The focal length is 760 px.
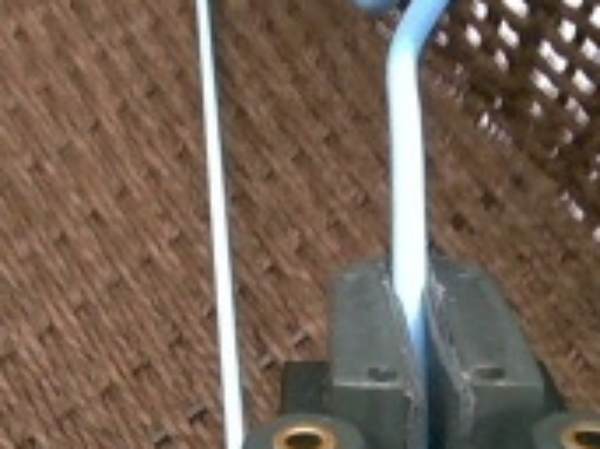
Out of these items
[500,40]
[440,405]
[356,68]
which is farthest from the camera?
[356,68]

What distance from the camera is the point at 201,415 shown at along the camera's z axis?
0.701ft

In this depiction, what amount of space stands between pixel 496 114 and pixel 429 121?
0.85 inches

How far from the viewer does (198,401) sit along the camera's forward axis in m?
0.22

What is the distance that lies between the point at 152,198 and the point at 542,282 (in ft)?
0.41

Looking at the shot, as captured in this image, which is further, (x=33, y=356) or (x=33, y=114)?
(x=33, y=114)

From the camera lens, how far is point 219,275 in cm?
23.2

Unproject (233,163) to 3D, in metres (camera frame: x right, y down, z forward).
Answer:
(-0.021, -0.020, 0.251)

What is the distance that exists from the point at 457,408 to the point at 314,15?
0.719ft

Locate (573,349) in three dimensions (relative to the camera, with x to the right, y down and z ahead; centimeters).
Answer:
(7.9, 3.6, 21.3)

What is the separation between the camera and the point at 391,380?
3.09 inches

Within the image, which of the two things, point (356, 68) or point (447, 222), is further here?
point (356, 68)

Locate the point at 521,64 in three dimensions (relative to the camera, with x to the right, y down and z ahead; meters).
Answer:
(0.066, -0.047, 0.228)

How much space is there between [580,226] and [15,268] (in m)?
0.17

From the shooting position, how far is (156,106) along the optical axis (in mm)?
263

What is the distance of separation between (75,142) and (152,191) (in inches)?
1.33

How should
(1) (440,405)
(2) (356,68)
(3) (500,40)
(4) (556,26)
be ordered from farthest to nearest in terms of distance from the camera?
1. (2) (356,68)
2. (3) (500,40)
3. (4) (556,26)
4. (1) (440,405)

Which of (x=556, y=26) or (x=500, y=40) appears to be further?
(x=500, y=40)

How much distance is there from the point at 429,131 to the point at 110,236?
10.8 centimetres

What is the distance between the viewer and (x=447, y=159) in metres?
0.25

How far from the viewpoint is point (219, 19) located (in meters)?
0.28

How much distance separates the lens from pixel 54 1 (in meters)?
0.29

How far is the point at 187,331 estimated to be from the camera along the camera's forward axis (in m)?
0.23
